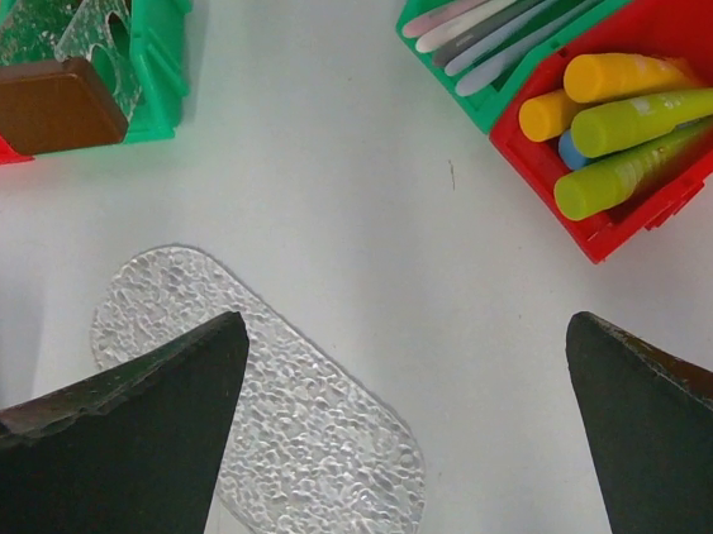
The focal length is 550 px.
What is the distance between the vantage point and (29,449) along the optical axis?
0.225 feet

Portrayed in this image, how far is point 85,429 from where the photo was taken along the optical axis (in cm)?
8.0

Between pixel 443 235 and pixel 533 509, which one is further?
pixel 443 235

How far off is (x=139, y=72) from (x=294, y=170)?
5.18 inches

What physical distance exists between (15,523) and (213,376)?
0.06 meters

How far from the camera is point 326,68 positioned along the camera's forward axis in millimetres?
463

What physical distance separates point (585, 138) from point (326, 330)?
217 millimetres

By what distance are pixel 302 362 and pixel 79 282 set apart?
0.649 ft

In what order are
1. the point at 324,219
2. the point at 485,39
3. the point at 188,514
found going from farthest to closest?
the point at 324,219 → the point at 485,39 → the point at 188,514

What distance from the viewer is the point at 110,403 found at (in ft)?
0.29

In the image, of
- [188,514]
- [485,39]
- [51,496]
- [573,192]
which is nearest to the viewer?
[51,496]

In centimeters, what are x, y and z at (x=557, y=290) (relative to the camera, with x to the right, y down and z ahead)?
(14.1, 1.7, 37.1)

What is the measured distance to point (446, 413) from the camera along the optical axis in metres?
0.36

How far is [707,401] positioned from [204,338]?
3.91 inches

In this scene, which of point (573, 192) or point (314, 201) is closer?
point (573, 192)

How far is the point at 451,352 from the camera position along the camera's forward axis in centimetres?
37.5

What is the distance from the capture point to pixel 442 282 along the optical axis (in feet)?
1.28

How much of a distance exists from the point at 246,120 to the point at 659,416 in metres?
0.43

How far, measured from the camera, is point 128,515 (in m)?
0.09

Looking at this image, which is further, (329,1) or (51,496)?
(329,1)

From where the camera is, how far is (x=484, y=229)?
1.293 ft

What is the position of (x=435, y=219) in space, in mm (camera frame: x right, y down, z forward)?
(59, -36, 405)

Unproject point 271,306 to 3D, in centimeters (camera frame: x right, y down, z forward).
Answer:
(-6.2, 3.0, 41.2)
